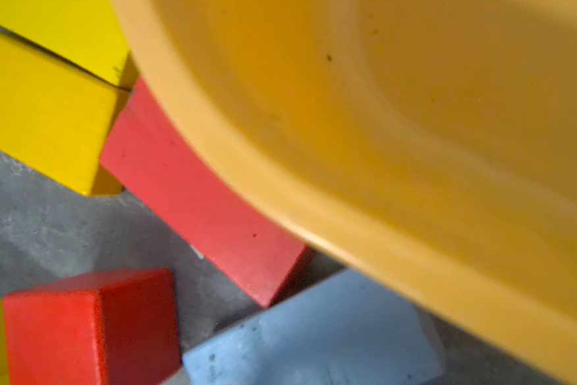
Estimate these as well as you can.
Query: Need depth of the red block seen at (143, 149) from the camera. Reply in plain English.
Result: Roughly 11.4 cm.
